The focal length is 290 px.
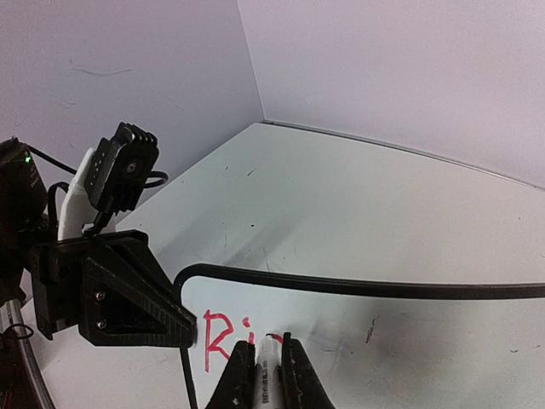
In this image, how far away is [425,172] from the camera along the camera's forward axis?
0.466 meters

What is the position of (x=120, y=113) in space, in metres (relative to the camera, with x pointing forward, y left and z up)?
(0.500, 0.280, 0.175)

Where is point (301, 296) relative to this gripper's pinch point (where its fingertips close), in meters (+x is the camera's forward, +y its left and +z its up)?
(0.038, -0.014, 0.008)

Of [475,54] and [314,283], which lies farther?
[475,54]

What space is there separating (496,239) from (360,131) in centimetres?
38.4

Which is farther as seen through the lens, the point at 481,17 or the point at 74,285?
the point at 481,17

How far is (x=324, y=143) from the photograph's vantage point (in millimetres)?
609

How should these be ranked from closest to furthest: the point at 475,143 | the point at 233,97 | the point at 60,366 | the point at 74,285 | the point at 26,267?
the point at 74,285 < the point at 26,267 < the point at 60,366 < the point at 475,143 < the point at 233,97

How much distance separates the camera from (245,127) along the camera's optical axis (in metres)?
0.769

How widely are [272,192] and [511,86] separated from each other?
0.470 m

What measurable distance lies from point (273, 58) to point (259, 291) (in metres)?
0.652

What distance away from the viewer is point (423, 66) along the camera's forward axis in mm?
440

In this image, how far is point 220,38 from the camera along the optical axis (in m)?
0.614

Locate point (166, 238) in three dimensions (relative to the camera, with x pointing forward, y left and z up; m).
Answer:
(0.475, 0.169, -0.056)

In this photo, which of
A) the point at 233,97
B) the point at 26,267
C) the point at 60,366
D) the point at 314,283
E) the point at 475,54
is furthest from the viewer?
the point at 233,97

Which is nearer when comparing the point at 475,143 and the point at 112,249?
the point at 112,249

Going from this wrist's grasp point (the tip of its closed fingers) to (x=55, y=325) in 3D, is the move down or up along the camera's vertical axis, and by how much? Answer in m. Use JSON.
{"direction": "down", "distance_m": 0.027}

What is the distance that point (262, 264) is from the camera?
392mm

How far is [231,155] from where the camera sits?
0.645 m

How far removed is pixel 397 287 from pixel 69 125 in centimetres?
54.4

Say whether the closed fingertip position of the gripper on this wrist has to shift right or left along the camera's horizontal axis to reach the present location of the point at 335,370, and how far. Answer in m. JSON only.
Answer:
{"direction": "right", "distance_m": 0.032}

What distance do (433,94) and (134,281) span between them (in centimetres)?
55.2

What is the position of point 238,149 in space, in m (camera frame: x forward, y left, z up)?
(0.660, 0.062, 0.126)

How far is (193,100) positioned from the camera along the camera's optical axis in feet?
2.034

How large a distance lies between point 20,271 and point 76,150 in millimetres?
327

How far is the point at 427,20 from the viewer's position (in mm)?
384

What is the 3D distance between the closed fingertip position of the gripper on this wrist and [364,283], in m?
0.051
